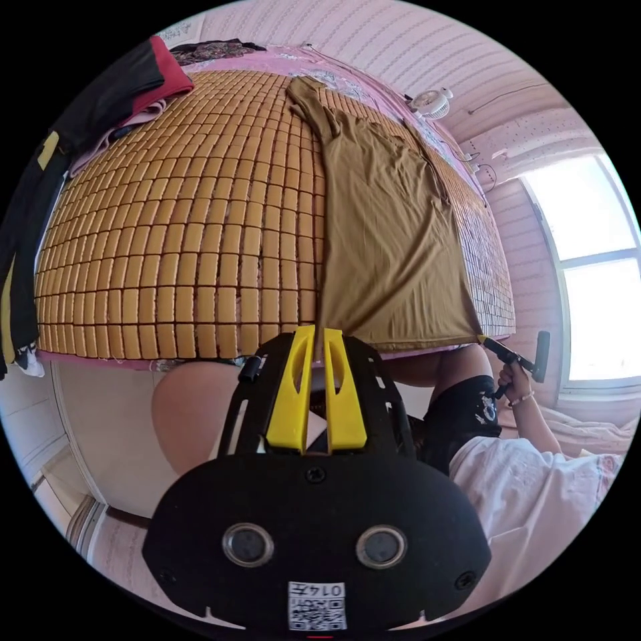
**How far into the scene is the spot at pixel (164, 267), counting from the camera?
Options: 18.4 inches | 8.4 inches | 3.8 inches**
8.4 inches

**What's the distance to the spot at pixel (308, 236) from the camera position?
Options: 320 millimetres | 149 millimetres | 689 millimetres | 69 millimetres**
320 millimetres

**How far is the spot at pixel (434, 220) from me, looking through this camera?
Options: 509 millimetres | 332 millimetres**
509 millimetres

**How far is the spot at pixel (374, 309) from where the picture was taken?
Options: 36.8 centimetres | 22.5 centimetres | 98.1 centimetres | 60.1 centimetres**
36.8 centimetres

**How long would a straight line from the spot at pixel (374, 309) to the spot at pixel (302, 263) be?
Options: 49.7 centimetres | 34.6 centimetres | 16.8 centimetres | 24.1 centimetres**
16.8 centimetres

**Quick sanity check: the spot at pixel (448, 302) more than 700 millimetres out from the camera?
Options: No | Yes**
No

